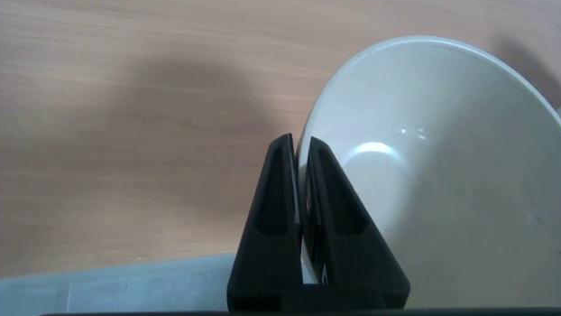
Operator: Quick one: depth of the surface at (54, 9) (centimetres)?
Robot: Looking through the camera, the surface at (54, 9) is about 22.6cm away.
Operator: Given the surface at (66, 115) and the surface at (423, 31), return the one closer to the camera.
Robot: The surface at (66, 115) and the surface at (423, 31) differ in depth, and the closer of them is the surface at (66, 115).
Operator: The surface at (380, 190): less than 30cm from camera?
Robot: Yes.
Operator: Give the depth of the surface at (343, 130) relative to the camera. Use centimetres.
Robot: The surface at (343, 130) appears at a camera distance of 15.8cm.
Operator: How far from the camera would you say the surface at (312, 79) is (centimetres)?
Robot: The image puts the surface at (312, 79) at a depth of 30.1cm.
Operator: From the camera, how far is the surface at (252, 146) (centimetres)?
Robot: The estimated depth of the surface at (252, 146) from the camera is 23.8cm.
